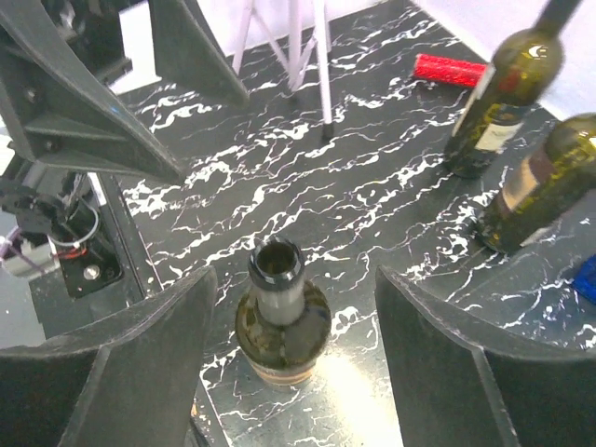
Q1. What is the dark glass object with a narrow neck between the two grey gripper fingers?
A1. It is a bottle.

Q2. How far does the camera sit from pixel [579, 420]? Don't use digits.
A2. five centimetres

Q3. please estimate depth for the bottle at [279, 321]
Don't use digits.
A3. twenty-four centimetres

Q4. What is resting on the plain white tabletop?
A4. The tabletop is black with white veins, not plain white.

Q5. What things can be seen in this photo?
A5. Dark glass bottles, a red cylindrical object, white stand legs, a blue object at the edge, and dark gripper fingers on a marbled table.

